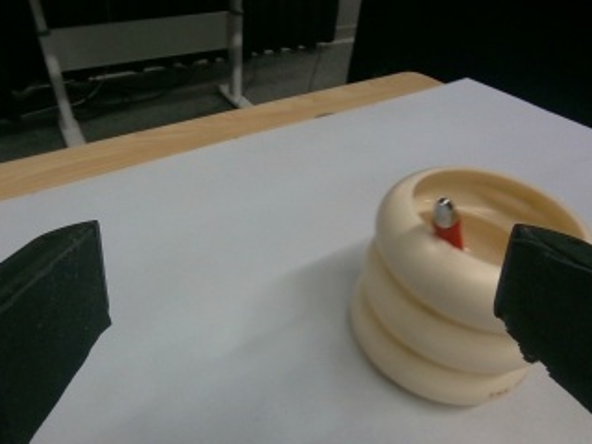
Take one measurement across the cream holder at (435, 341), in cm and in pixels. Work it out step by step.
Real size ≈ 12.9 cm
Edge pixels: (404, 385), (509, 177)
Size in pixels = sqrt((509 - 404)^2 + (385 - 177)^2) = 233 px
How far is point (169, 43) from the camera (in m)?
1.697
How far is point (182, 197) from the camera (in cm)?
35.3
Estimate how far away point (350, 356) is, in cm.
24.3
